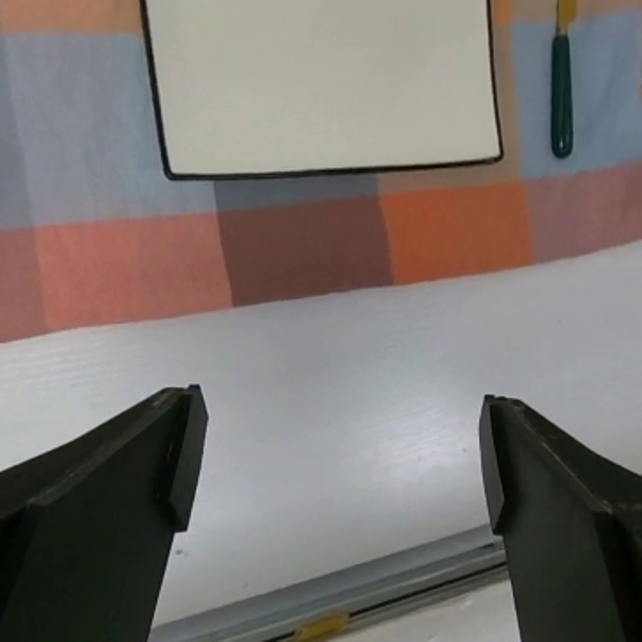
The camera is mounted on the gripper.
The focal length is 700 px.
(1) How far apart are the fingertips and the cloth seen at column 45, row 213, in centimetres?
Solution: 30.7 cm
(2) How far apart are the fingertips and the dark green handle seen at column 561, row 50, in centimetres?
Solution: 40.1 cm
